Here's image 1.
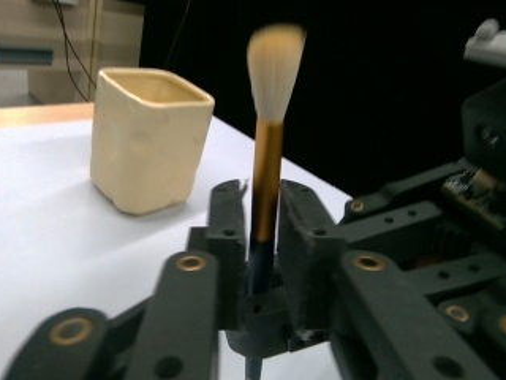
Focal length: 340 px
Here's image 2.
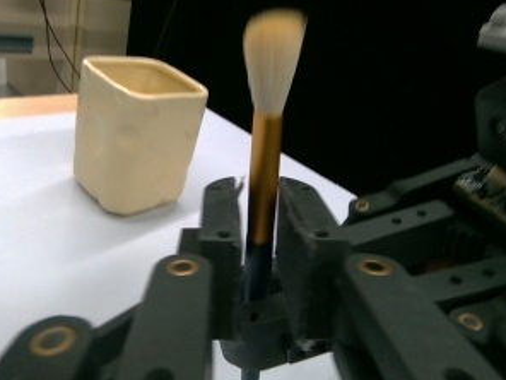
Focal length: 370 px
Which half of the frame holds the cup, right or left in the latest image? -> left
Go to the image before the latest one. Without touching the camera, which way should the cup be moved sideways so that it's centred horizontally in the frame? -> right
